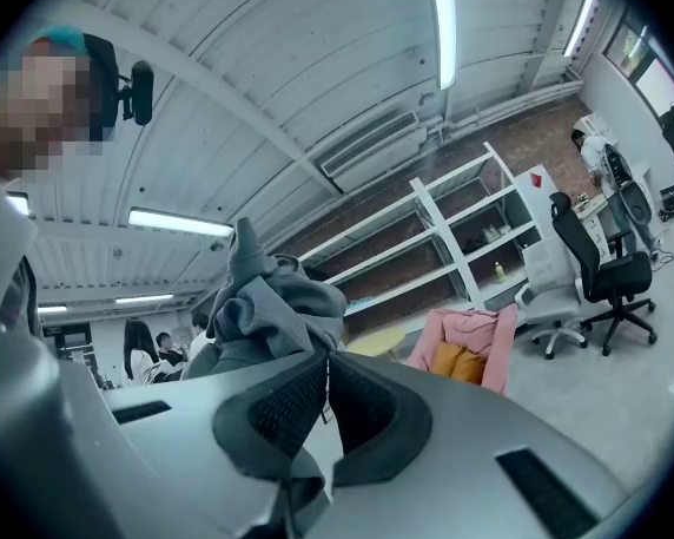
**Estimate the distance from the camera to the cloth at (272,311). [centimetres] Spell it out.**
Fourteen centimetres.

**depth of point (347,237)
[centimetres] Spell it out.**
Two hundred thirty-three centimetres.

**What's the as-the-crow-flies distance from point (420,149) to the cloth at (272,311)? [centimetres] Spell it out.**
Three hundred eleven centimetres.

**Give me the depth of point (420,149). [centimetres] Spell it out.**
Two hundred twenty-seven centimetres.

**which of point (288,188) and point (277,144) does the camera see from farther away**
Point (288,188).

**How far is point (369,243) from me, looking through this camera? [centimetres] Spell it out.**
Two hundred seventy-two centimetres.

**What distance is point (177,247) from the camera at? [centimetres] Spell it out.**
Two hundred forty-one centimetres.

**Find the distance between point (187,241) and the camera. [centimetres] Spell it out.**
Two hundred forty-four centimetres.

